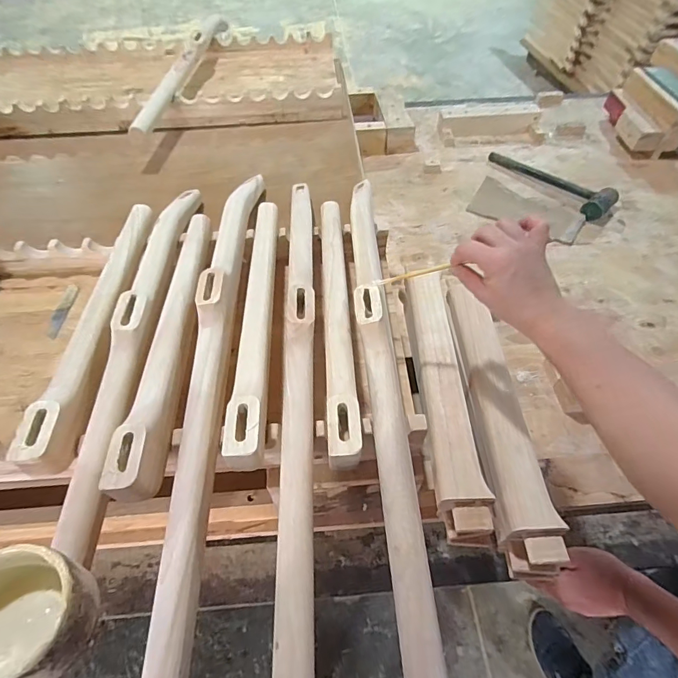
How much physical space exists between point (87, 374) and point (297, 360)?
23.4 cm

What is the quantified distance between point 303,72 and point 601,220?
0.823 m

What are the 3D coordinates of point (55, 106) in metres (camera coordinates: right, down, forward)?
(-0.621, -0.509, 0.939)

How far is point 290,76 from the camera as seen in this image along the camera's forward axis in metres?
1.112

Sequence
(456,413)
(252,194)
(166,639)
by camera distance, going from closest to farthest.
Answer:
1. (166,639)
2. (456,413)
3. (252,194)

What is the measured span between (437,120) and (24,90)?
1082 mm

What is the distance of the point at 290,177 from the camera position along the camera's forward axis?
876 mm

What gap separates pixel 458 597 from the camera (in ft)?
3.913

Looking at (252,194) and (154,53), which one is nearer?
(252,194)

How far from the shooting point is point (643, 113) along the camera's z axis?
109.1 cm

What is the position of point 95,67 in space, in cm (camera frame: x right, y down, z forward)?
(-64.3, -71.7, 113.6)

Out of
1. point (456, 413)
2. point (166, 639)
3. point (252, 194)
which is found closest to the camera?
point (166, 639)

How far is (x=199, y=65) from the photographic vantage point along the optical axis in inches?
43.54

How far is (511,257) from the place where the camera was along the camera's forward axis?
42.1 cm

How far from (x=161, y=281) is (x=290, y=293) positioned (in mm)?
194

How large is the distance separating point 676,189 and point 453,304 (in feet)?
2.658

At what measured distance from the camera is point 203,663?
43.50 inches

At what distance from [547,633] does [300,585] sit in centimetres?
112.0

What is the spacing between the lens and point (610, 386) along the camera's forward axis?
0.360 meters

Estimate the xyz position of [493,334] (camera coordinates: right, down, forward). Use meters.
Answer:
(0.216, -0.006, 0.599)

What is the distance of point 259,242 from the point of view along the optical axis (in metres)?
0.614

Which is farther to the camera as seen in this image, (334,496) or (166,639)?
(334,496)

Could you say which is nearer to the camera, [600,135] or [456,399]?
[456,399]
